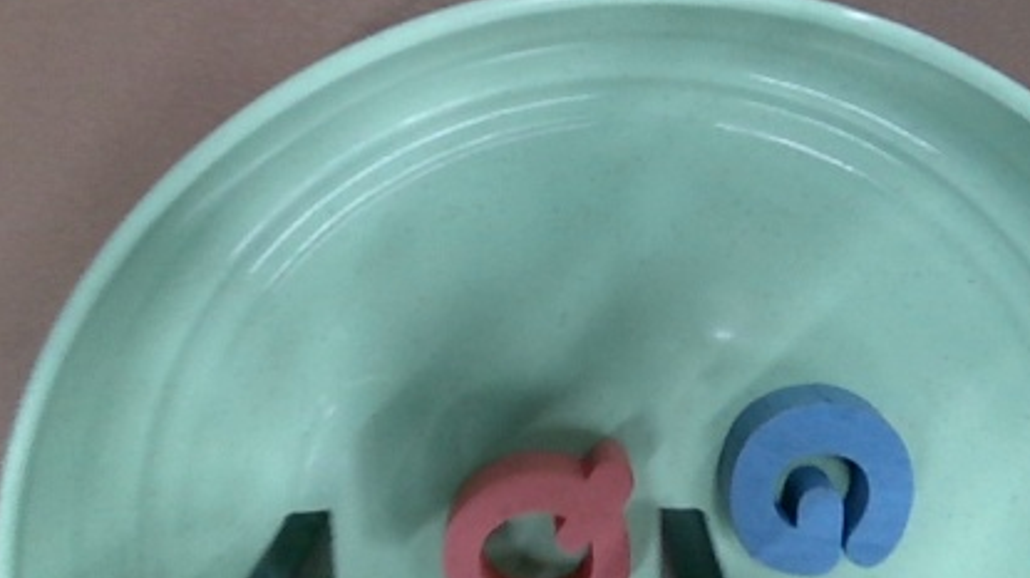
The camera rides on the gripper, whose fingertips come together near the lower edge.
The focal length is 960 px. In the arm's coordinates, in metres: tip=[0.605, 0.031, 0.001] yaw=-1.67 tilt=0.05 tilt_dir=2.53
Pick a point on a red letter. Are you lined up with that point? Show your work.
Red letter: at (537, 542)
Going straight down, the gripper lands at: (493, 554)
Gap right in the image ≈ 0.007 m
Gap up in the image ≈ -0.001 m
Image right, in the arm's axes = (cos(yaw), sin(yaw)) = (cos(-1.67), sin(-1.67)) = (-0.099, -0.995)
Image up, in the arm's axes = (-sin(yaw), cos(yaw)) = (0.995, -0.099)
Move = gap right × image right + gap up × image up = 0.007 × (-0.099, -0.995) + (-0.001) × (0.995, -0.099) = (-0.002, -0.007) m
Target = tip + move = (0.605, 0.031) + (-0.002, -0.007) = (0.603, 0.024) m
Distance to move = √((-0.002)² + (-0.007)²) = 0.007 m
Lined up (within 0.02 m)? 0.007 < 0.02, so yes
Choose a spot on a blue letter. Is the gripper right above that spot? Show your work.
Blue letter: at (815, 480)
Going straight down, the gripper lands at: (493, 554)
Gap right in the image ≈ 0.055 m
Gap up in the image ≈ 0.012 m
Image right, in the arm's axes = (cos(yaw), sin(yaw)) = (cos(-1.67), sin(-1.67)) = (-0.099, -0.995)
Image up, in the arm's axes = (-sin(yaw), cos(yaw)) = (0.995, -0.099)
Move = gap right × image right + gap up × image up = 0.055 × (-0.099, -0.995) + 0.012 × (0.995, -0.099) = (0.006, -0.056) m
Target = tip + move = (0.605, 0.031) + (0.006, -0.056) = (0.611, -0.025) m
Distance to move = √(0.006² + (-0.056)²) = 0.056 m
Lined up (within 0.02 m)? 0.056 ≥ 0.02, so no
